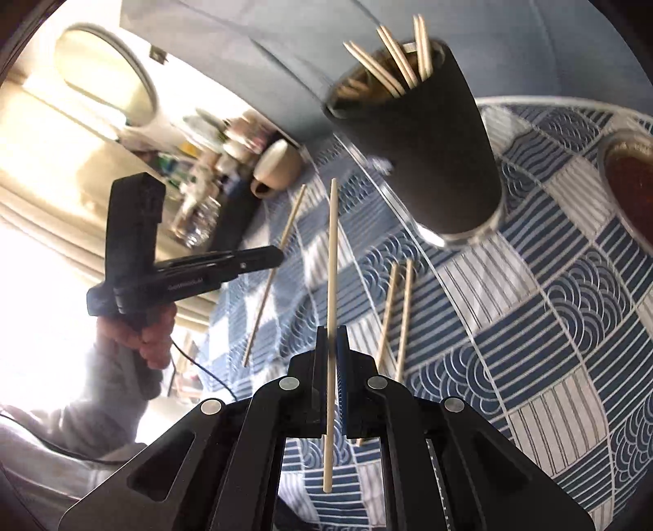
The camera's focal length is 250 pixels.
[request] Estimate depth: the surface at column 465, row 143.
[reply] 13.1 centimeters
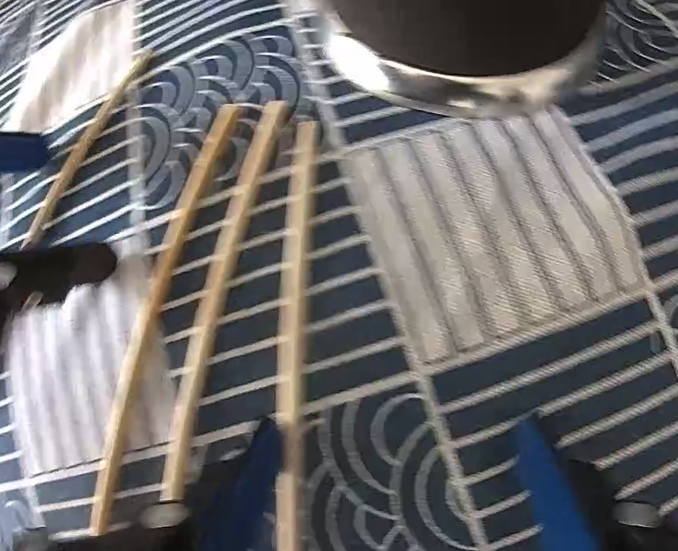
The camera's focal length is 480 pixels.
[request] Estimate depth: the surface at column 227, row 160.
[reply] 15.7 centimeters
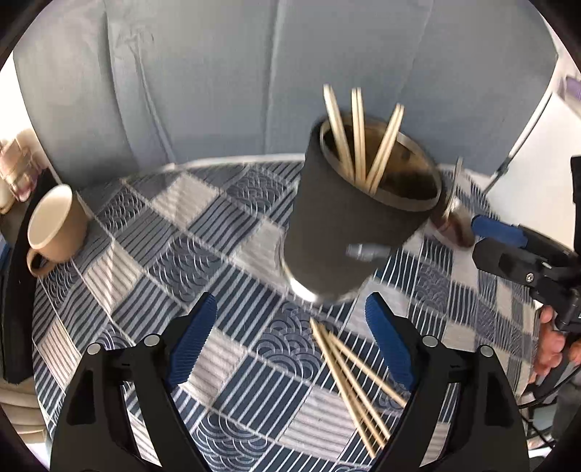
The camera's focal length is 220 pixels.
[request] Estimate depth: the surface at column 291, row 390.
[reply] 18.2 centimeters
